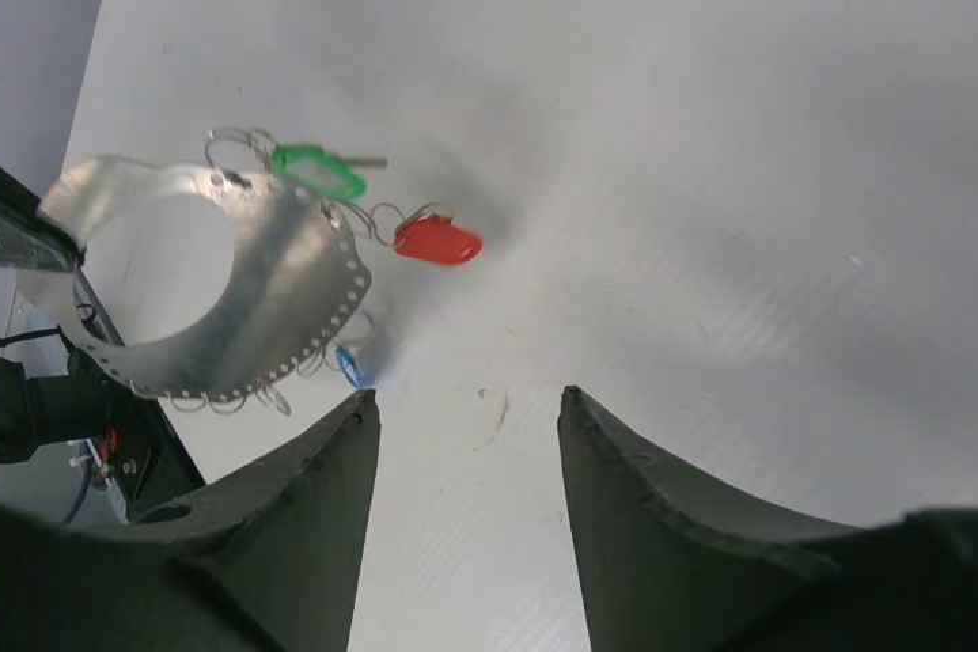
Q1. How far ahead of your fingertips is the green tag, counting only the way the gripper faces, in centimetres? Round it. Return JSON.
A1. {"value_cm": 9}

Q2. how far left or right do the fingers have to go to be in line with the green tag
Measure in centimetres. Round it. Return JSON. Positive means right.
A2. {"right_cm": -6}

